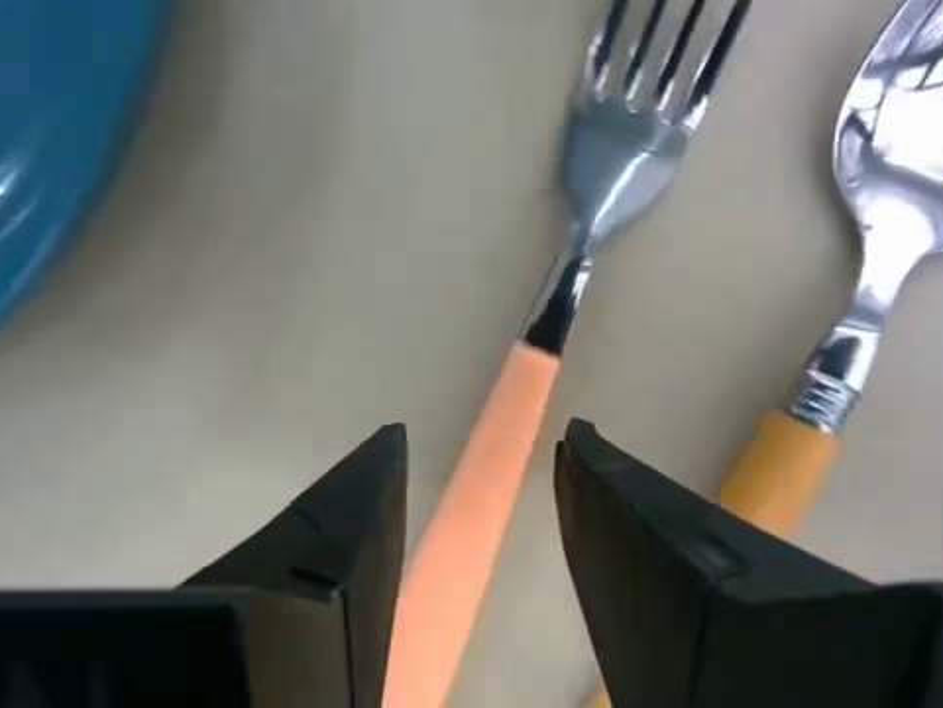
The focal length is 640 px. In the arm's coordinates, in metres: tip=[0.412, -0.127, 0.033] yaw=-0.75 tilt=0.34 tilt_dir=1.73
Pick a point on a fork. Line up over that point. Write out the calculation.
Fork: pixel (566, 295)
Spot straight below the gripper: (516, 433)
Error right in the image ≈ 0.009 m
Error up in the image ≈ 0.027 m
Image right, in the arm's axes = (cos(yaw), sin(yaw)) = (cos(-0.75), sin(-0.75)) = (0.732, -0.682)
Image up, in the arm's axes = (-sin(yaw), cos(yaw)) = (0.682, 0.732)
Move = error right · image right + error up · image up = 0.009 · (0.732, -0.682) + 0.027 · (0.682, 0.732) = (0.025, 0.014) m
Target = tip + move = (0.412, -0.127) + (0.025, 0.014) = (0.437, -0.113) m
Distance to move = √(0.025² + 0.014²) = 0.029 m
Already lined up (within 0.02 m)? 0.029 ≥ 0.02, so no
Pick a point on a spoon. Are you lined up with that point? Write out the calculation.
Spoon: pixel (910, 160)
Spot straight below the gripper: (516, 433)
Error right in the image ≈ 0.066 m
Error up in the image ≈ 0.052 m
Image right, in the arm's axes = (cos(yaw), sin(yaw)) = (cos(-0.75), sin(-0.75)) = (0.732, -0.682)
Image up, in the arm's axes = (-sin(yaw), cos(yaw)) = (0.682, 0.732)
Move = error right · image right + error up · image up = 0.066 · (0.732, -0.682) + 0.052 · (0.682, 0.732) = (0.084, -0.007) m
Target = tip + move = (0.412, -0.127) + (0.084, -0.007) = (0.496, -0.134) m
Distance to move = √(0.084² + (-0.007)²) = 0.084 m
Lined up (within 0.02 m)? 0.084 ≥ 0.02, so no
